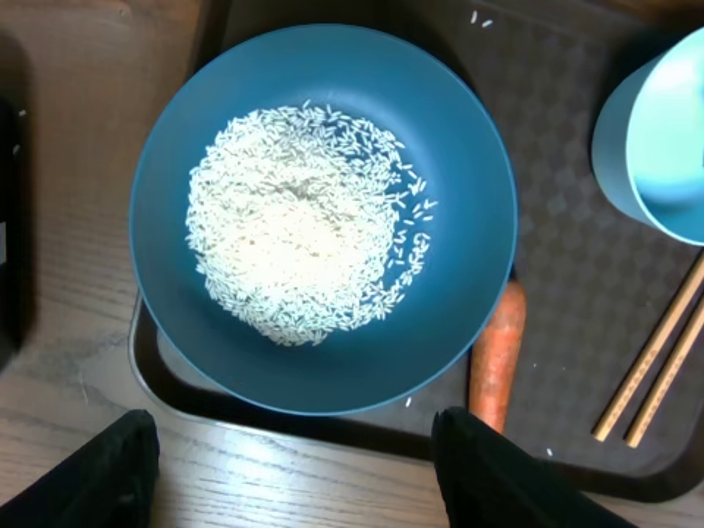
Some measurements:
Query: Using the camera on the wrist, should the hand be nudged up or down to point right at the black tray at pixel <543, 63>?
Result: Up
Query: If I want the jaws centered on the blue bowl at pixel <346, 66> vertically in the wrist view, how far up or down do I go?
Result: Up: 55 millimeters
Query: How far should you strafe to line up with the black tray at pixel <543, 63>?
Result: Right: 150 millimeters
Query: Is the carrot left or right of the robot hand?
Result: Right
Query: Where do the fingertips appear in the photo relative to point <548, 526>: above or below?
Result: Above
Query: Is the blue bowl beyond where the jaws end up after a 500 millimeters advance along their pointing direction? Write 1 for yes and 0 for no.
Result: 0
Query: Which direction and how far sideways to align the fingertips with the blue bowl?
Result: Right: 28 millimeters
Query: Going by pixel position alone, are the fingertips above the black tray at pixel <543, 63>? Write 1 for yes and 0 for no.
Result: 0
